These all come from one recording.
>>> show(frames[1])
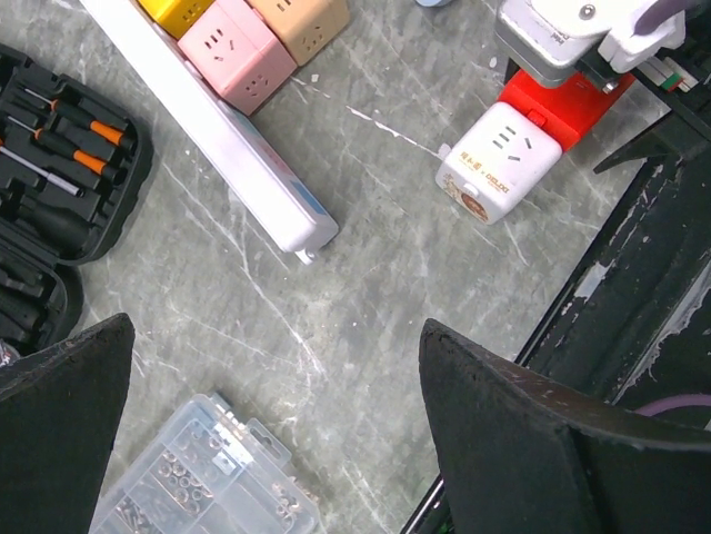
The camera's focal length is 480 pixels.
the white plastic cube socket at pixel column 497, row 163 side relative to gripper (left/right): right
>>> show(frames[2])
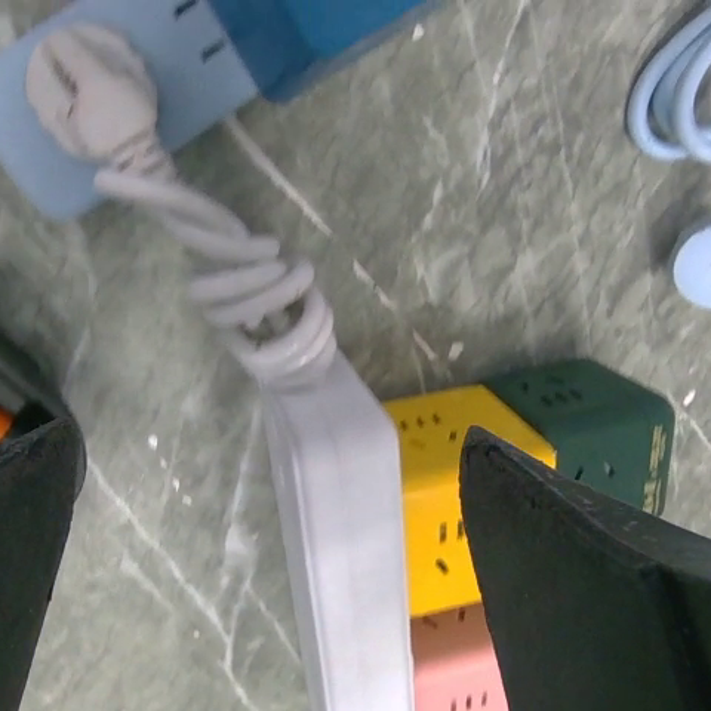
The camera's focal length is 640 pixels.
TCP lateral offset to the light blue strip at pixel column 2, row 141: 0.080 m to the left
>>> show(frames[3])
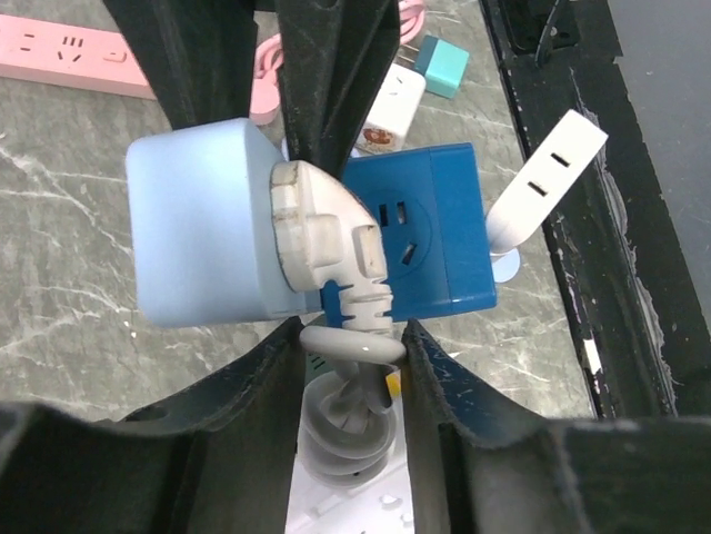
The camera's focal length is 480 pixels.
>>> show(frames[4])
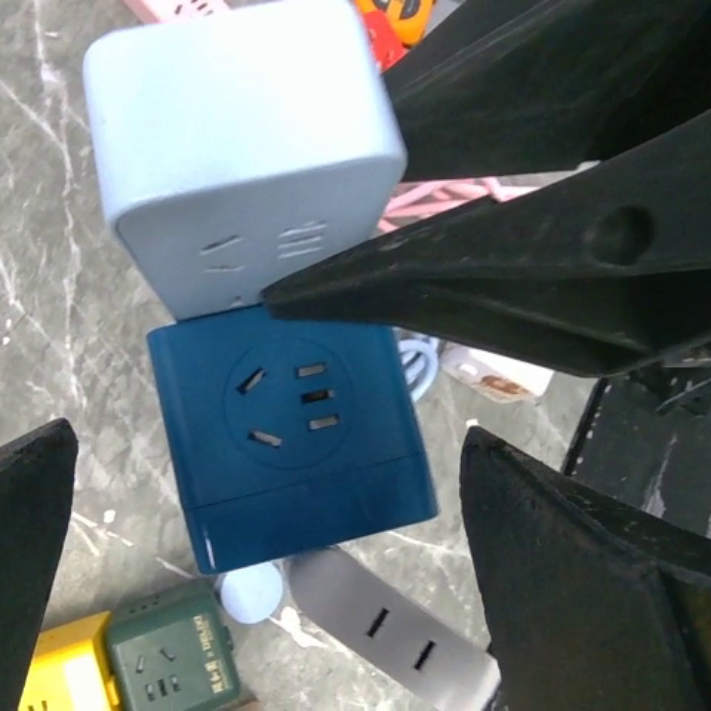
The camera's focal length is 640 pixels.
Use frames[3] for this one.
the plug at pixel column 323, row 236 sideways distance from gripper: 0.005 m to the left
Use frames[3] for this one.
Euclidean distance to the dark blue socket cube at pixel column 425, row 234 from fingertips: 0.040 m
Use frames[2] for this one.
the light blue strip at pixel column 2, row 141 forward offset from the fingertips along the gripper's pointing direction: 0.084 m
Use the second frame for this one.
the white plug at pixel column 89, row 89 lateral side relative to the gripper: left
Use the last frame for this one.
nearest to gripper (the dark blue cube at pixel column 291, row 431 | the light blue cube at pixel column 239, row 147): the dark blue cube
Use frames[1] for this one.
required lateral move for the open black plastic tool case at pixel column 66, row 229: left
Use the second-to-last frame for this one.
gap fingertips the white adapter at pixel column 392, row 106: 0.278 m
